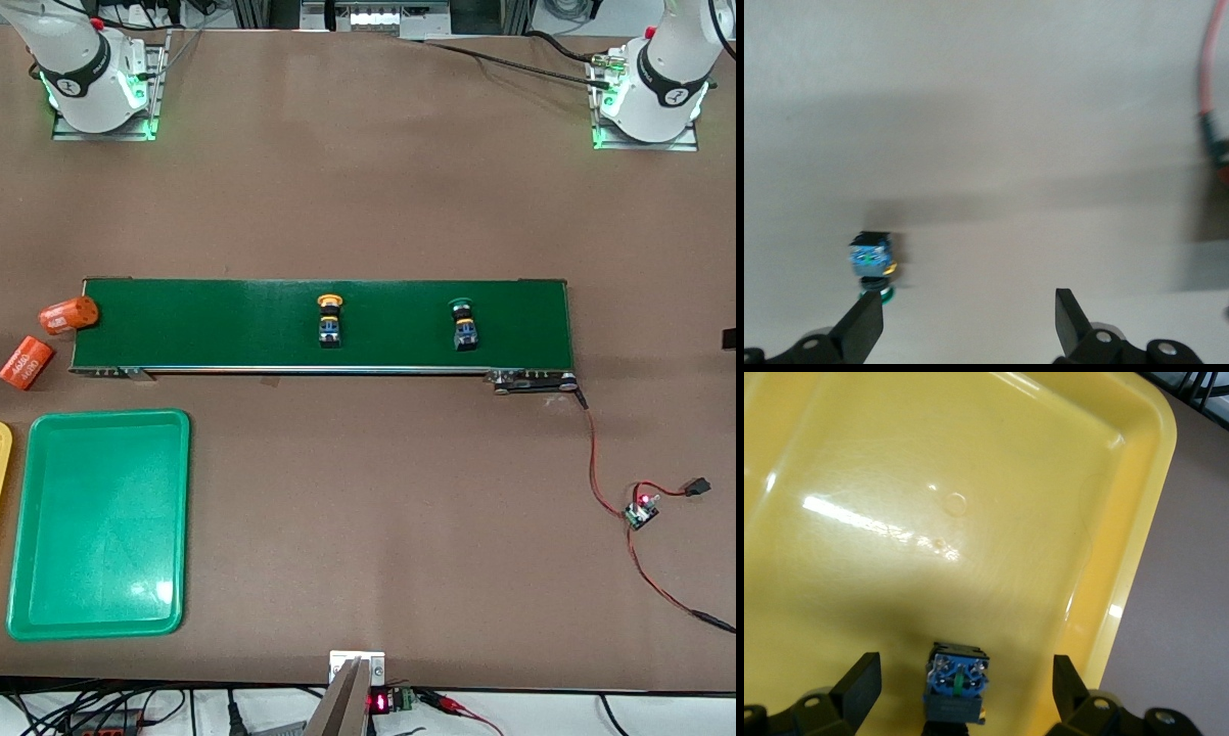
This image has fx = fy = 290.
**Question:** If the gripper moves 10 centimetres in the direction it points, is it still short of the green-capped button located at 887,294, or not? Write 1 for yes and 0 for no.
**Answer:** 1

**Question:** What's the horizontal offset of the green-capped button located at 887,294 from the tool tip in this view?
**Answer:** Left: 10.3 centimetres

